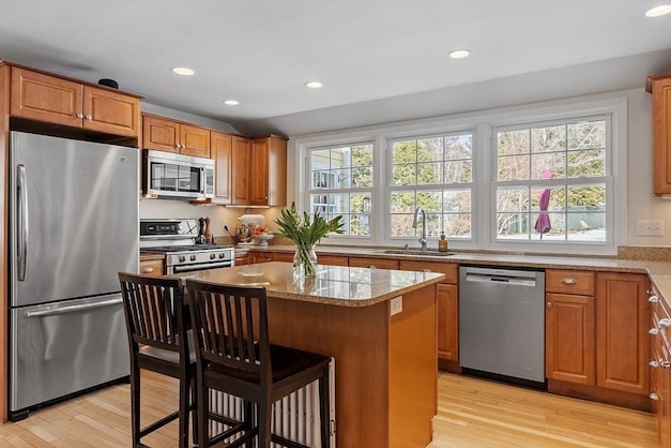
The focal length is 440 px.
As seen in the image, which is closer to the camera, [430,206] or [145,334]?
[145,334]

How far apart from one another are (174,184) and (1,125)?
167cm

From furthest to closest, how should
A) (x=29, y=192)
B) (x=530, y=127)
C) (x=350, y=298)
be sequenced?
(x=530, y=127), (x=29, y=192), (x=350, y=298)

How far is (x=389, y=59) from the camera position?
3.18 m

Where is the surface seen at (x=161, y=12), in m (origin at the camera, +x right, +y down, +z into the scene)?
(-0.98, -1.19, 2.46)

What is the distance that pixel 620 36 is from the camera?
2.76m

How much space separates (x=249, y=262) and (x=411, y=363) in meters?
3.01

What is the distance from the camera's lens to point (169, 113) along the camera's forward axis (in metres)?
4.63

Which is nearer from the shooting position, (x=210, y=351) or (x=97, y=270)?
(x=210, y=351)

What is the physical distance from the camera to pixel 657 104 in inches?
118

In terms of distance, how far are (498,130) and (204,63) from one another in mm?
2641

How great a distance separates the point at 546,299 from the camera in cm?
314

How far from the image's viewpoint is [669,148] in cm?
296

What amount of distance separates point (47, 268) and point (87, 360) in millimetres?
722

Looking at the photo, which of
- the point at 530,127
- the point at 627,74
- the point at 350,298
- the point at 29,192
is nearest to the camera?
the point at 350,298

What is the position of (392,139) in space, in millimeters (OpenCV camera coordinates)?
(612, -906, 4689)

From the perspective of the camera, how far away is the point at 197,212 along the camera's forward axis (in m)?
4.99

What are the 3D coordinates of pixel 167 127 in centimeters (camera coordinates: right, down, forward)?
(-164, -94, 425)

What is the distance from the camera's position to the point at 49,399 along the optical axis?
288 centimetres

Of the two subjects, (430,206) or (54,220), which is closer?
(54,220)

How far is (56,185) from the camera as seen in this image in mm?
2899

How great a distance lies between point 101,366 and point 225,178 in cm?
238

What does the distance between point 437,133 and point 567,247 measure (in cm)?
162
